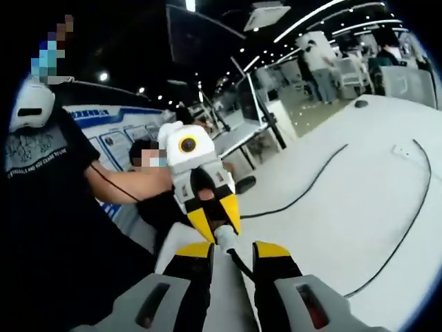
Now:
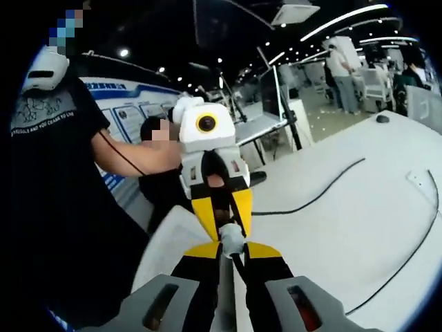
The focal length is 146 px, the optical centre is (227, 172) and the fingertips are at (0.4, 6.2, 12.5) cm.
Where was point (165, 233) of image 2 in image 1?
[168, 248]
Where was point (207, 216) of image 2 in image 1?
[203, 224]
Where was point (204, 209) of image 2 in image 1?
[199, 219]
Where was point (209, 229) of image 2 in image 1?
[207, 236]
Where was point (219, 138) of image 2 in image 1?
[201, 155]
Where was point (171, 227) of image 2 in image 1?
[174, 242]
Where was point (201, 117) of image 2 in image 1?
[182, 140]
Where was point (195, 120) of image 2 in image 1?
[178, 144]
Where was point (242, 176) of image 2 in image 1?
[226, 184]
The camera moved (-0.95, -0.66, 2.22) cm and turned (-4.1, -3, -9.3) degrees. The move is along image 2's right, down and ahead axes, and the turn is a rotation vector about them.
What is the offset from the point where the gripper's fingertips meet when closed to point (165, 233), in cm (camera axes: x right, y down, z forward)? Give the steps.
Same point in image 1: (168, 248)
Lens distortion: too large to triangulate
Depth by eye: about 29.5 cm
Right of the camera: about -14.5 cm
Down from the camera: about 14.2 cm
Offset = (right, down, depth) - fingertips = (-14.5, 14.2, 29.5) - (0.4, 6.2, 12.5) = (-14.9, 8.0, 17.0) cm
Between the fingers? no
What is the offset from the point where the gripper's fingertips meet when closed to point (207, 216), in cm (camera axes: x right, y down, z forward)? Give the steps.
Same point in image 1: (203, 224)
Lens distortion: small
Corrected for the turn = (203, 224) rotated by (4.1, 3, 9.3) degrees = (204, 208)
Shift in y = 208 - 216 = -8 px, too small to triangulate
Depth by eye: about 13.9 cm
Right of the camera: about -2.0 cm
Down from the camera: about 4.4 cm
Offset = (right, down, depth) - fingertips = (-2.0, 4.4, 13.9) - (0.4, 6.2, 12.5) = (-2.4, -1.8, 1.4) cm
Between the fingers? maybe
